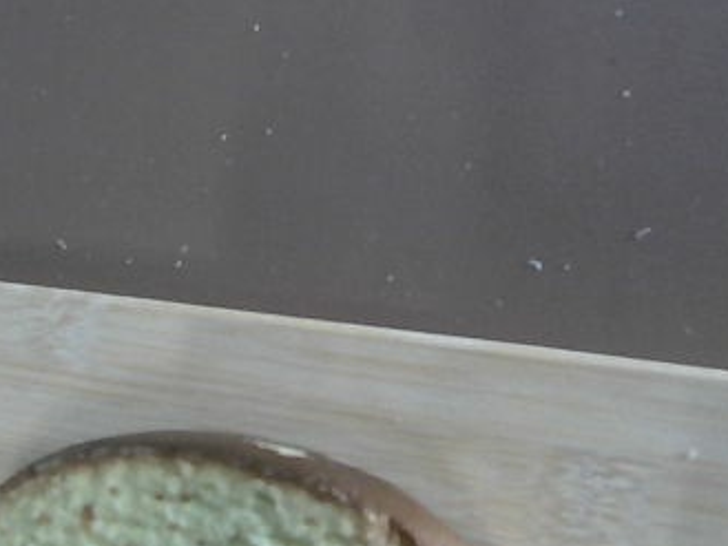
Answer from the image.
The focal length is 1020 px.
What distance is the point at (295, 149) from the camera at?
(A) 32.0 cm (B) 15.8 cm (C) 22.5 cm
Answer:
(C) 22.5 cm
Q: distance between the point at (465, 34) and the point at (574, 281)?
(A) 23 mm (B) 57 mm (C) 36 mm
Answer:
(B) 57 mm
